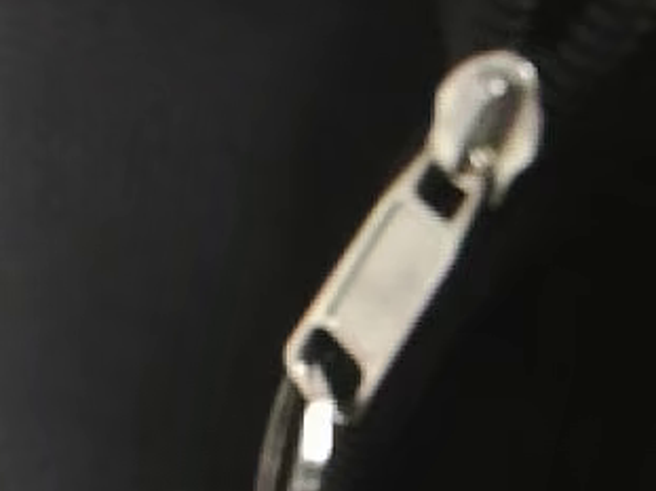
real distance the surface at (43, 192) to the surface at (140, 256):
1.5 cm.
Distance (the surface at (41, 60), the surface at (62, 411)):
4.6 cm.
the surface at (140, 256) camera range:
12.9 cm.
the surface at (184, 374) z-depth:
12.9 cm.
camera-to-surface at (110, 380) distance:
13.3 cm.
